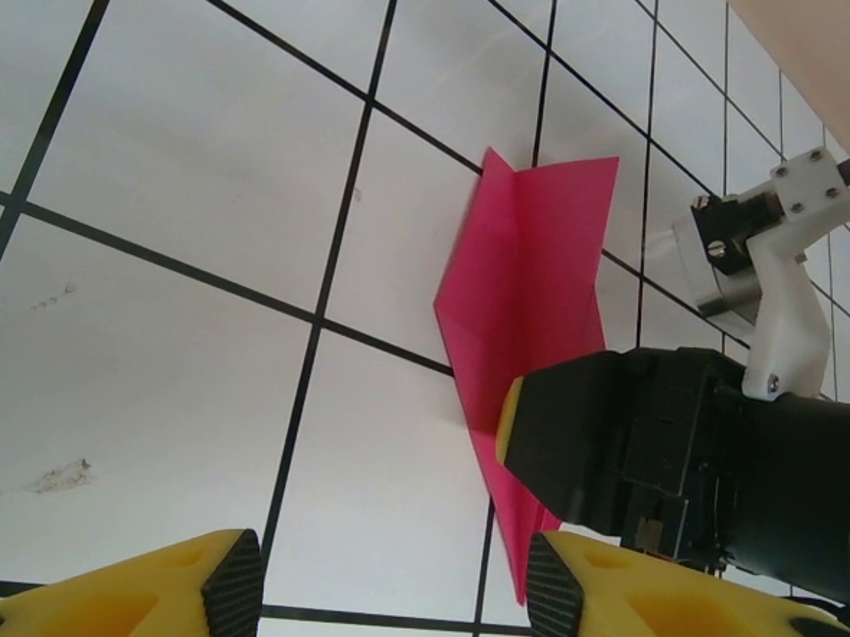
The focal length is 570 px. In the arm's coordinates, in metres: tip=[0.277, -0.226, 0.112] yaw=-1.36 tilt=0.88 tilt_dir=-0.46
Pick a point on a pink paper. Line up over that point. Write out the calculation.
Pink paper: pixel (515, 306)
Spot straight below the gripper: (192, 509)
Error right in the picture ~ 0.145 m
Error up in the picture ~ 0.087 m
Picture right, in the arm's axes = (cos(yaw), sin(yaw)) = (cos(-1.36), sin(-1.36)) = (0.209, -0.978)
Picture up, in the arm's axes = (-sin(yaw), cos(yaw)) = (0.978, 0.209)
Move = error right * picture right + error up * picture up = 0.145 * (0.209, -0.978) + 0.087 * (0.978, 0.209) = (0.115, -0.124) m
Target = tip + move = (0.277, -0.226) + (0.115, -0.124) = (0.392, -0.350) m
Length of the move = sqrt(0.115**2 + (-0.124)**2) = 0.169 m
Lined up to begin with (within 0.02 m)? 0.169 >= 0.02, so no
